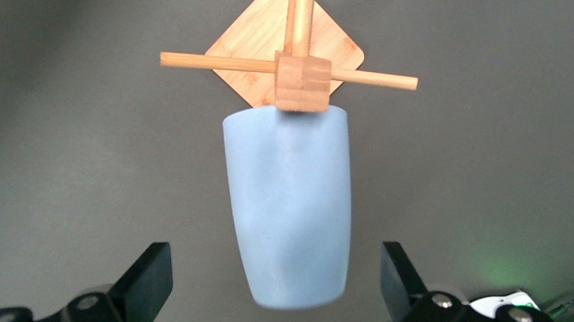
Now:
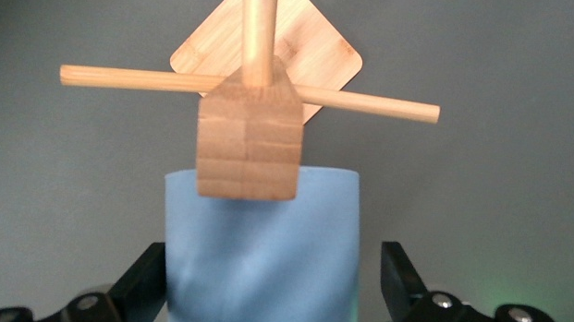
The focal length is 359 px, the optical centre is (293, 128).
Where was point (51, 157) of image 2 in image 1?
[103, 140]
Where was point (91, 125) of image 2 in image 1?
[138, 112]
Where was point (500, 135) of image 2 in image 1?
[483, 117]
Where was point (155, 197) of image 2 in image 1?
[190, 174]
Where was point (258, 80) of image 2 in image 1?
[302, 52]
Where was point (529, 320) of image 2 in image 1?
on the gripper
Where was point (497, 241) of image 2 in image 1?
[484, 210]
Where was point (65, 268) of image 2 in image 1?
[113, 236]
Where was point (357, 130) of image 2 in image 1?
[360, 114]
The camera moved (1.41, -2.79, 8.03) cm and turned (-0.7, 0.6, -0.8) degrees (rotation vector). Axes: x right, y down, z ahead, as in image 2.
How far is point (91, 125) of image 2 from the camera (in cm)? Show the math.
Same point in image 1: (138, 112)
Lens distortion: small
Without the rotation = (138, 112) rotated by (0.7, -0.6, 0.8) degrees = (134, 105)
Shift in x = 134 - 91 = 43 px
Pixels from centre = 134 - 293 = -159 px
Depth = (focal length · move right - pixels from centre · move ahead) / shift = (359 · 1.41 - (-159) · 8.03) / 43 = (506.19 - (-1276.77)) / 43 = 1782.96 / 43 = 41.5 cm
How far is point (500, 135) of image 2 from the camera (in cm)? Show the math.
Same point in image 1: (483, 117)
Lens distortion: small
Without the rotation = (483, 117) rotated by (0.7, -0.6, 0.8) degrees = (478, 115)
Shift in x = 478 - 500 = -22 px
Pixels from centre = 478 - 293 = 185 px
Depth = (focal length · move right - pixels from centre · move ahead) / shift = (359 · 1.41 - 185 · 8.03) / (-22) = (506.19 - 1485.55) / (-22) = -979.36 / (-22) = 44.5 cm
